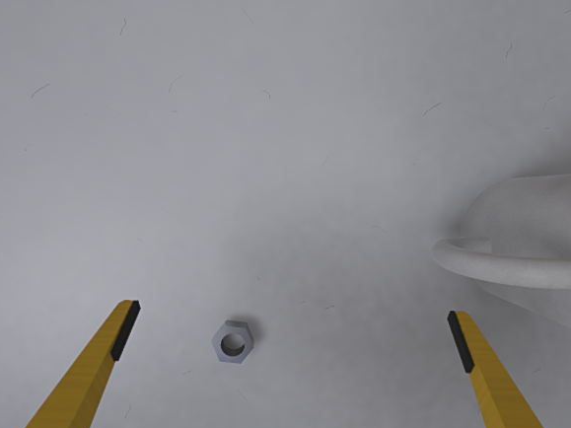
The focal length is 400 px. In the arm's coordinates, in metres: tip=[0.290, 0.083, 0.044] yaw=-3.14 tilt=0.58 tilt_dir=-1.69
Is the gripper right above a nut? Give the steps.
Nut: at (230, 352)
Going straight down, the gripper lands at: (282, 265)
Offset right in the picture ~ -0.026 m
Offset up in the picture ~ -0.047 m
Picture right, in the arm's axes = (cos(yaw), sin(yaw)) = (cos(-3.14), sin(-3.14)) = (-1.000, -0.002)
Picture up, in the arm's axes = (-sin(yaw), cos(yaw)) = (0.002, -1.000)
Move = offset right * picture right + offset up * picture up = -0.026 * (-1.000, -0.002) + (-0.047) * (0.002, -1.000) = (0.026, 0.047) m
New position = tip + move = (0.290, 0.083) + (0.026, 0.047) = (0.316, 0.130) m
Distance to move = sqrt(0.026**2 + 0.047**2) = 0.054 m
Lined up (within 0.02 m)? 0.054 >= 0.02, so no
